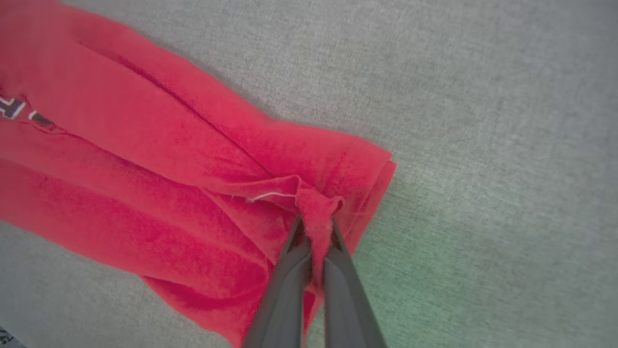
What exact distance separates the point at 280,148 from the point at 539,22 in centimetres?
15.6

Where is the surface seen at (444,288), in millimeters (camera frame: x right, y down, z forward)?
(66, 57, 115)

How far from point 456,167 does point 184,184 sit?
0.139 meters

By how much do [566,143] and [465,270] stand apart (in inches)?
3.17

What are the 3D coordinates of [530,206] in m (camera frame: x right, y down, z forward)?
(0.107, 0.017, 0.112)

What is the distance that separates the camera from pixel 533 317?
108mm

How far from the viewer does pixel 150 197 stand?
125 millimetres

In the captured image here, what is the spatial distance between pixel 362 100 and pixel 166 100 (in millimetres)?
102

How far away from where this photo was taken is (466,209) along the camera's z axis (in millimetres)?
116

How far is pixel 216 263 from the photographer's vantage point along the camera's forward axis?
4.79 inches

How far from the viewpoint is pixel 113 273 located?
0.146 meters

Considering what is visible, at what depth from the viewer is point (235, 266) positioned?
0.121 meters

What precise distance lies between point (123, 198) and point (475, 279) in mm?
185

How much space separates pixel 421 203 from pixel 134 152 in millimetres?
149

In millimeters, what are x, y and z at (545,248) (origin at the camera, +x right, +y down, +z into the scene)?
(113, 37, 110)

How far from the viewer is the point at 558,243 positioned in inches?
4.30

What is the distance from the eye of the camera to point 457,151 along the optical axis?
0.390 feet

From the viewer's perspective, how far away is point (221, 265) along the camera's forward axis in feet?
0.398
